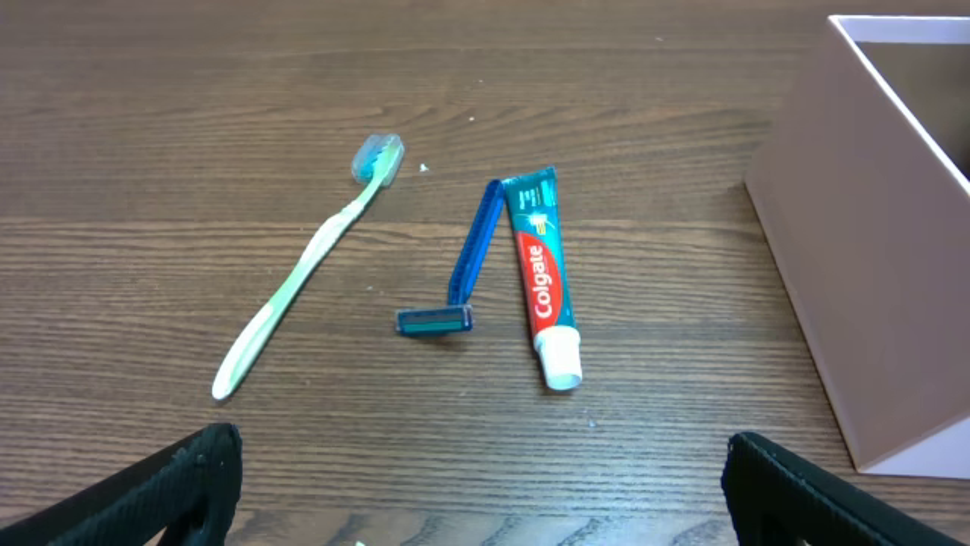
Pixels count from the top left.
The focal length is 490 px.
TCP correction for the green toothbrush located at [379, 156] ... left: 0.069 meters and up: 0.001 meters
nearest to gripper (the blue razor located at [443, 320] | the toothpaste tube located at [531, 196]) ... the blue razor
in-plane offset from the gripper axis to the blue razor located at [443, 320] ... left: 0.021 meters and down: 0.053 meters
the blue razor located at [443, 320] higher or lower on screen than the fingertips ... higher
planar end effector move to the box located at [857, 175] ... right: 0.159 meters and up: 0.019 meters
